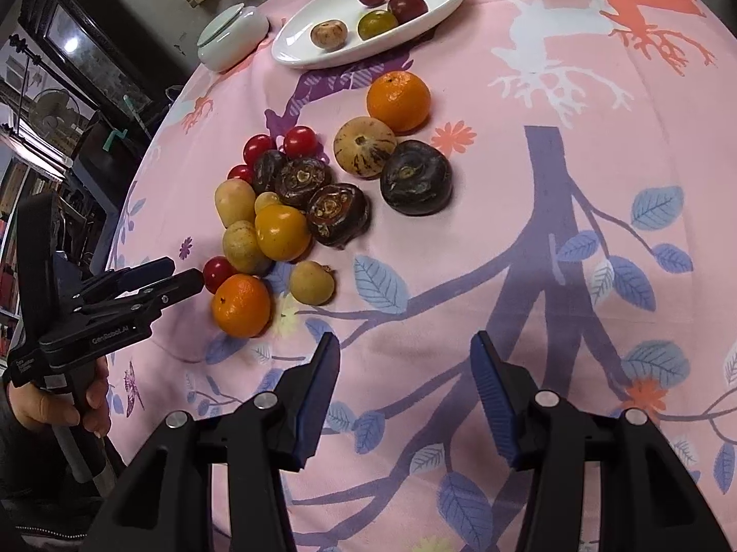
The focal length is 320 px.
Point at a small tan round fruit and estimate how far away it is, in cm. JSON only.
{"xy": [312, 284], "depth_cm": 18.3}
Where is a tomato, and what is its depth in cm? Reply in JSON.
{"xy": [301, 141], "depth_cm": 23.0}
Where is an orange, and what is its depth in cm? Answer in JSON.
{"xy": [398, 99], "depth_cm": 19.4}
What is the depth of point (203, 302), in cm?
23.8
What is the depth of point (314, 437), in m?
0.076
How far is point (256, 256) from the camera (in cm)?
20.3
